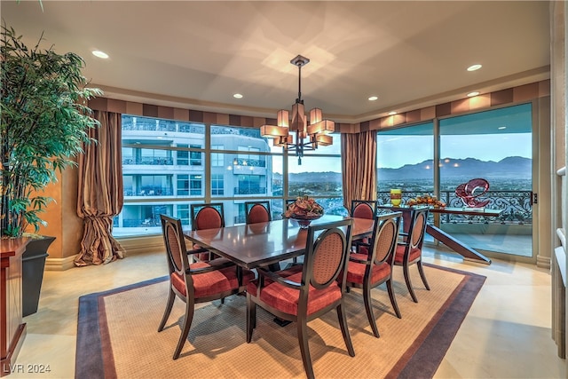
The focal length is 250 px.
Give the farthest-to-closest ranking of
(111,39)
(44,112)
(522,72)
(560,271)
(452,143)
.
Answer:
(452,143)
(522,72)
(111,39)
(44,112)
(560,271)

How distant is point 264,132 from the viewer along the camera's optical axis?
304 cm

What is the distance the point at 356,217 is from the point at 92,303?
3.48 metres

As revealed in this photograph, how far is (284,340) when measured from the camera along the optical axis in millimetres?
1999

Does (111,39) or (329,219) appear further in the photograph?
(329,219)

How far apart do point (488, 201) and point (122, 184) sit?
5922 mm

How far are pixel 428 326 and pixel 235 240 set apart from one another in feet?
6.19

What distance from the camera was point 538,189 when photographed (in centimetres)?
363

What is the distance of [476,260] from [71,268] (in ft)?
20.3

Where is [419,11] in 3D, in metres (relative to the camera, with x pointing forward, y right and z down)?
(2.10, 1.16, -1.52)

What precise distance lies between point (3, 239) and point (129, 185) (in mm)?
2703

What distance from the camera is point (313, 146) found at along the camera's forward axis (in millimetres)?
3234

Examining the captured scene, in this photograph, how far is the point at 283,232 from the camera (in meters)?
2.62

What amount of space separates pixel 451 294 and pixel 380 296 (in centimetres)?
82

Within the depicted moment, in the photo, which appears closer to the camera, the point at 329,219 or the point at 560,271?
the point at 560,271

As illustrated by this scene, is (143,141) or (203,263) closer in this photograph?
(203,263)

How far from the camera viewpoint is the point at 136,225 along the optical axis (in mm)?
4566

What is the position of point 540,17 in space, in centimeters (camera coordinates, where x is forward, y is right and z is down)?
(215, 225, -151)

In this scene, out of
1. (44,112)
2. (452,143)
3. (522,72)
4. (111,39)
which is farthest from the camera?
(452,143)

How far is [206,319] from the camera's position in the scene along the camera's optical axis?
230 centimetres

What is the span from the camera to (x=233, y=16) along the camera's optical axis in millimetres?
2139

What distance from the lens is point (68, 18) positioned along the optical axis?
2.18 meters

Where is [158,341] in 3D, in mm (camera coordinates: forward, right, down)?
(1991, -1018, 1231)
